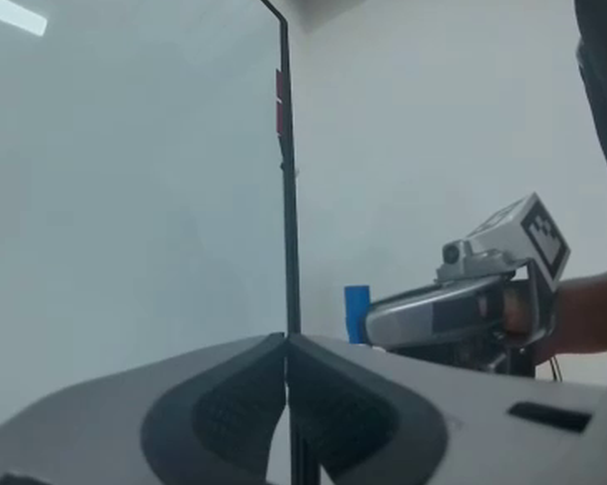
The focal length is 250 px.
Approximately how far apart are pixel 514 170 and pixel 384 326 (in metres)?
0.799

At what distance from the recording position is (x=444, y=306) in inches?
5.92

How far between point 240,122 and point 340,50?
113.8 centimetres

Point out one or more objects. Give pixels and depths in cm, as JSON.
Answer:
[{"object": "blue cap", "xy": [356, 313], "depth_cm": 16.9}]

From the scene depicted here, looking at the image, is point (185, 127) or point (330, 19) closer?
point (185, 127)

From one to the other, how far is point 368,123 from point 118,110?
0.922 metres

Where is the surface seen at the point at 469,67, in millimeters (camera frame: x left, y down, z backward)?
(-634, -628, -708)

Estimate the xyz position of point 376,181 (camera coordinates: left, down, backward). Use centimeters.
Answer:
(-25.9, -20.9, -84.8)

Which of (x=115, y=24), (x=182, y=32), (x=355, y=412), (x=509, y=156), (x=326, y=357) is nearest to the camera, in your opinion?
(x=355, y=412)

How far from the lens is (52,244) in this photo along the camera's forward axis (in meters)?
0.106

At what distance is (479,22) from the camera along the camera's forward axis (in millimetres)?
685

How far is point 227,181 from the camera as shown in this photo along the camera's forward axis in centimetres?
22.5

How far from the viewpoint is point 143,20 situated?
0.487ft

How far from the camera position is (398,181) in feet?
2.653

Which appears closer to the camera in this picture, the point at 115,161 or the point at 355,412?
the point at 355,412

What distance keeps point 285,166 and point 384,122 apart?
2.435ft

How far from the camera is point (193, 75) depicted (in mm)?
198

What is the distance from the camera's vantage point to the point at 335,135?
3.144ft
